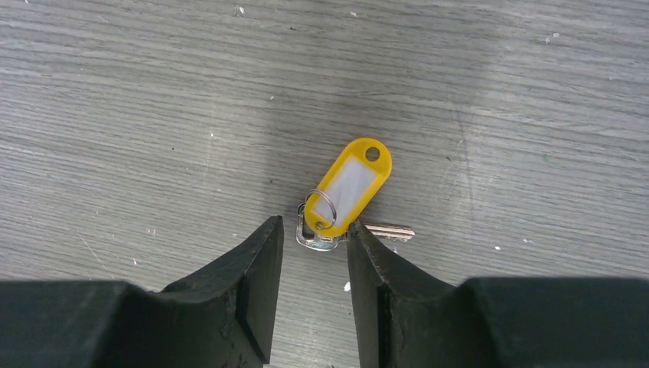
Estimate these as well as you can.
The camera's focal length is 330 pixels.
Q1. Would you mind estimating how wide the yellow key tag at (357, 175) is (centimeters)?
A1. Approx. 2 centimeters

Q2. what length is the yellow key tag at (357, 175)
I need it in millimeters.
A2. Approx. 48 millimeters

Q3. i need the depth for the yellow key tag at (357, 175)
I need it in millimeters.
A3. Approx. 136 millimeters

